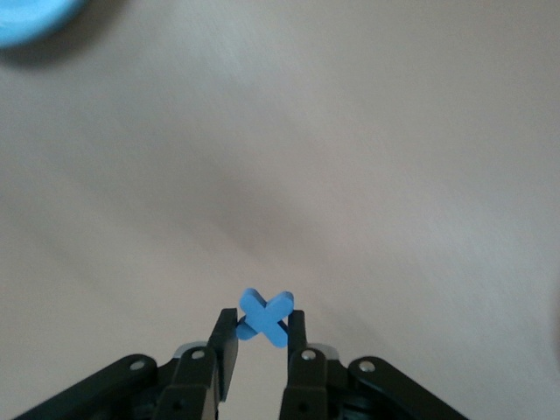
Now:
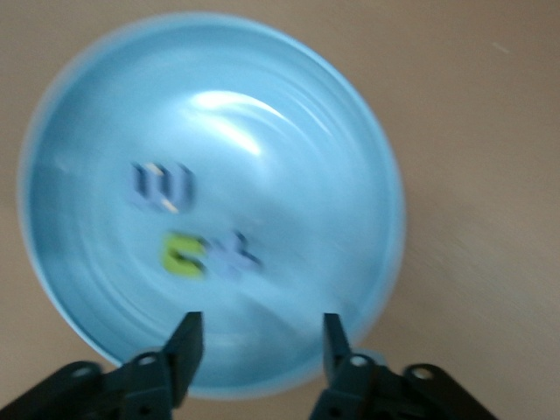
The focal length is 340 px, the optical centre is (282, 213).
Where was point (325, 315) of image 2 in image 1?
on the gripper
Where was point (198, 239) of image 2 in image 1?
out of view
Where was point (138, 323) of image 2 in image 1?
out of view
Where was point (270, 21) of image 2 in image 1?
out of view
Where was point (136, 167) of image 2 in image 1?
out of view
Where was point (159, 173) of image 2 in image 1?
out of view
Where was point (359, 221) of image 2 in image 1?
out of view
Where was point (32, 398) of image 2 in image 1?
on the gripper
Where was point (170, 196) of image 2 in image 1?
out of view
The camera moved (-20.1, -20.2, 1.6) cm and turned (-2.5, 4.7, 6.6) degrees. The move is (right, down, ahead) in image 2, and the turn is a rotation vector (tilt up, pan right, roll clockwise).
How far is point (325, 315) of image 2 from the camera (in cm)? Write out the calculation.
Match in image 1: it moves with the camera, so can't triangulate
Estimated depth ≈ 15.4 cm
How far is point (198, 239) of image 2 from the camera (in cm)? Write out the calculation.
Match in image 1: out of view, so can't triangulate
Estimated depth ≈ 19.7 cm
